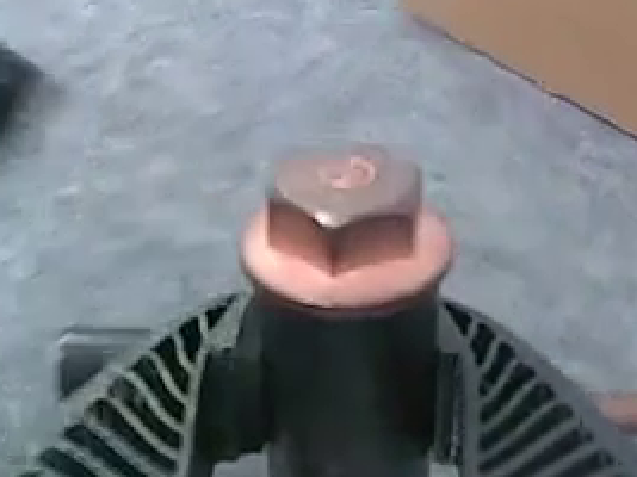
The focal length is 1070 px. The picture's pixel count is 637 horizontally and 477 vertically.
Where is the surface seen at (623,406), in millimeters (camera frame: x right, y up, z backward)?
(81, -45, -286)

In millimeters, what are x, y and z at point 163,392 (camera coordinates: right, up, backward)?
(-15, -15, -112)

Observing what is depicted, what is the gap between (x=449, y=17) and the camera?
1.201ft

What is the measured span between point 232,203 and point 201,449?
0.216 metres

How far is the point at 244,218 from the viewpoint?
0.320m

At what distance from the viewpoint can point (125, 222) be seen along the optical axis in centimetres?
31.6

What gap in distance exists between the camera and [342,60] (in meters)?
0.360

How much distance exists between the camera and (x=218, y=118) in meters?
0.340

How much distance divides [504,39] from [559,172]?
0.170 ft

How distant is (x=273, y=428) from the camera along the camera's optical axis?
0.125 metres

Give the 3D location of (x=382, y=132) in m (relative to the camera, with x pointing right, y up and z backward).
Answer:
(0.021, 0.034, -0.344)

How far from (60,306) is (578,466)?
22.1cm

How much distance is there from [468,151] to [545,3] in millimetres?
54

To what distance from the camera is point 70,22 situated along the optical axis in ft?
1.171

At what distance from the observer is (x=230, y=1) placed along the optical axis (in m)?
0.371

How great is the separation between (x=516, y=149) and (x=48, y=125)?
146mm

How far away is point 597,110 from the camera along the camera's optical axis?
355 mm
